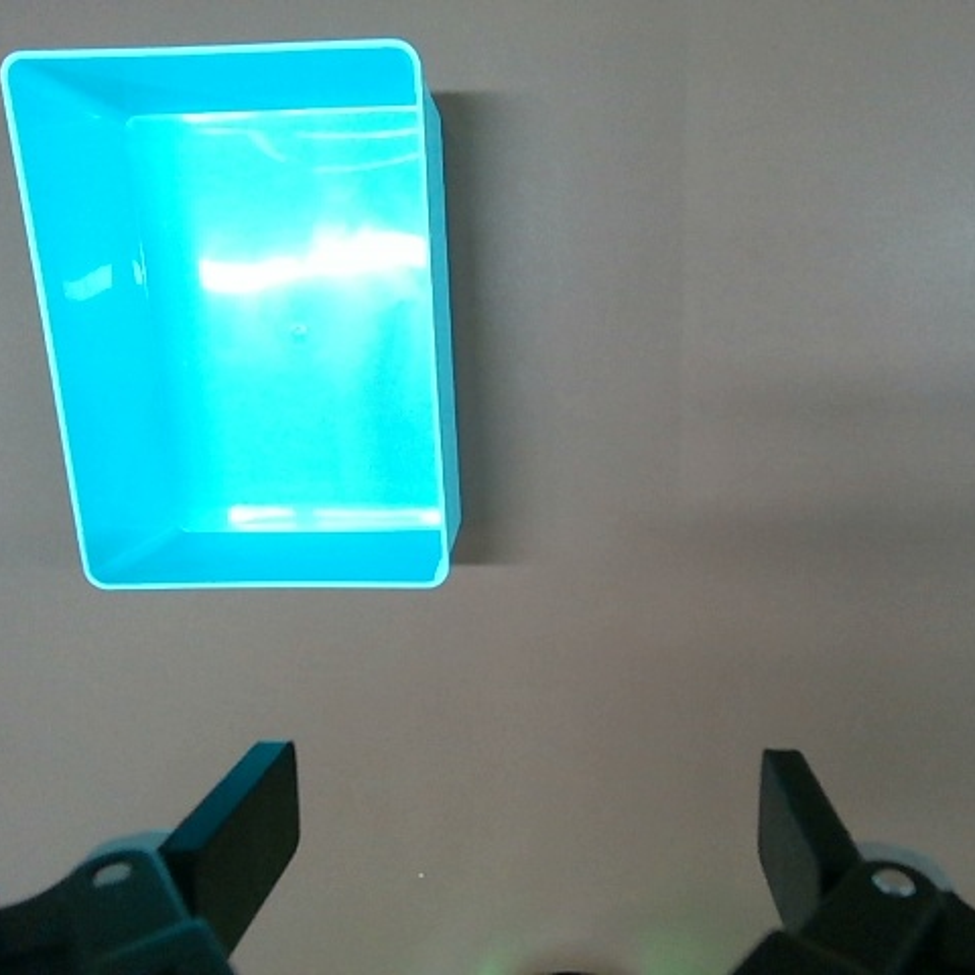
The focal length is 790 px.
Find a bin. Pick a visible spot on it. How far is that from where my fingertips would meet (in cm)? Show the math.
Where the fingertips would meet: pixel (529, 793), depth ~ 16.4 cm
Bin: pixel (250, 315), depth ~ 56.7 cm
Ahead = object depth - fingertip depth = 56.7 - 16.4 = 40.3 cm
Right of the fingertips ~ -22.7 cm
Down from the fingertips ~ -19.3 cm
Straight-line distance = sqrt(ahead**2 + right**2 + down**2) = sqrt(40.3**2 + (-22.7)**2 + (-19.3)**2) = 50.1 cm
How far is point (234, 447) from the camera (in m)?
0.590
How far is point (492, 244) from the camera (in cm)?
55.2
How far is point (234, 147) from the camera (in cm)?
54.1
